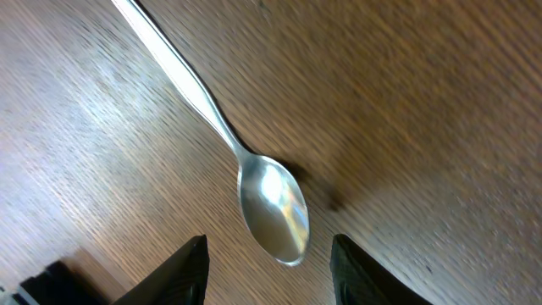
Prompt: Up or down from the gripper's aim in the wrist cam: how far to the metal spoon located at (271, 203)?
Response: Moving 0.7 centimeters up aligns it.

Prompt: I want to know how far the metal spoon located at (271, 203) is from the camera.
Response: I'd say 10.7 centimeters.

